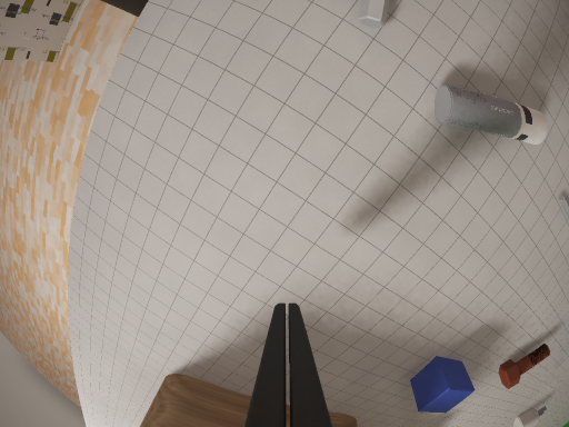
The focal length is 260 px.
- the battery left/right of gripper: right
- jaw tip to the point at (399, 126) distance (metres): 0.076
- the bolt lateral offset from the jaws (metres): 0.162 to the right
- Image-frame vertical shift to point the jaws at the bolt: down
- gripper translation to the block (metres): 0.085 to the right / 0.061 down / 0.009 back
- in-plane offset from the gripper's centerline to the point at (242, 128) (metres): 0.016 to the left / 0.059 up
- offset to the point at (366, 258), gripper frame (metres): 0.033 to the right / 0.008 up / 0.018 forward
